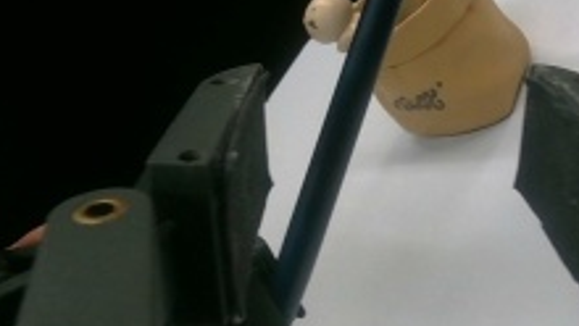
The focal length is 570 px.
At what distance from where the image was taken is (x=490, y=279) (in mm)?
225

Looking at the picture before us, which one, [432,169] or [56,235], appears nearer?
[56,235]

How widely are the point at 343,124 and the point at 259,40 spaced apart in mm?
1125

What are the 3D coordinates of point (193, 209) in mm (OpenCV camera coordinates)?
(-13, 6, 82)

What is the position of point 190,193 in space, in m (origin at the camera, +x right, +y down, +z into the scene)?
(-0.013, 0.004, 0.081)

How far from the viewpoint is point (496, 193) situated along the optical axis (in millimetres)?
254

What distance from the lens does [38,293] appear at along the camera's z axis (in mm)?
65

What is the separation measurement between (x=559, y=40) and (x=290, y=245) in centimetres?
23.3

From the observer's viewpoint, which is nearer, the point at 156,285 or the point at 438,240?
the point at 156,285

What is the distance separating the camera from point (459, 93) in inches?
10.71

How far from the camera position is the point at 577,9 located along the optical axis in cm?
29.2

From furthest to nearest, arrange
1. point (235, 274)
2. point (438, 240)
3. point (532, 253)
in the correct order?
point (438, 240) > point (532, 253) > point (235, 274)

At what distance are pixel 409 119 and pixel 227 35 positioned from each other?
92.4 centimetres

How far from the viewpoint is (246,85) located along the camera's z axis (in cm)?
10.3

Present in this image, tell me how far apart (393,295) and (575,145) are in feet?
0.626

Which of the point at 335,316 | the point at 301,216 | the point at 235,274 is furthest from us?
the point at 335,316

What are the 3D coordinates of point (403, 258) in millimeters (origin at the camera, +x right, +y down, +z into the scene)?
(56, 46, 274)

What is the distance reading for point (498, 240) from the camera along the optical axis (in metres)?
0.236

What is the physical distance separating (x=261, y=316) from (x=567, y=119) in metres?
0.075

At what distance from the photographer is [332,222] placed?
0.342 metres

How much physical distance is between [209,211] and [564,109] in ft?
0.188

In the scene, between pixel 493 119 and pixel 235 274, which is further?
pixel 493 119

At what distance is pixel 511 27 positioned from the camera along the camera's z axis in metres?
0.278
